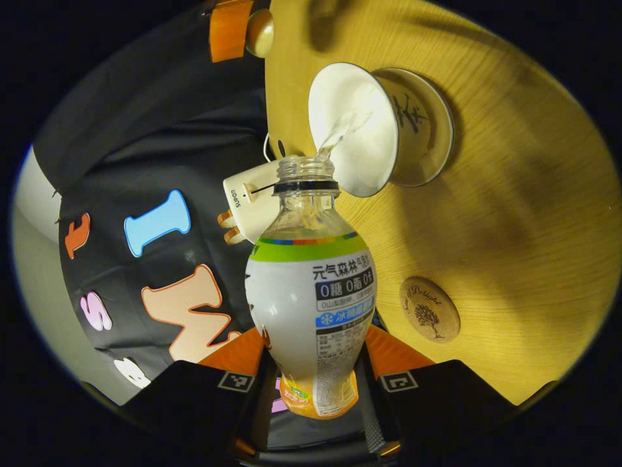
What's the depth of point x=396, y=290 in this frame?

I'd estimate 25.8cm.

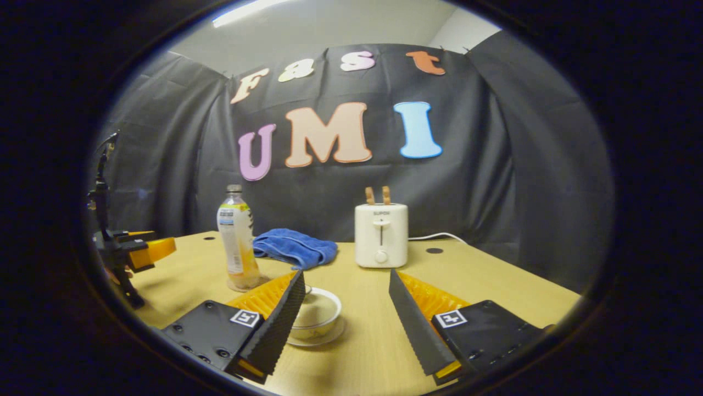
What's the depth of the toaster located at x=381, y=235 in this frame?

I'd estimate 41.0cm.

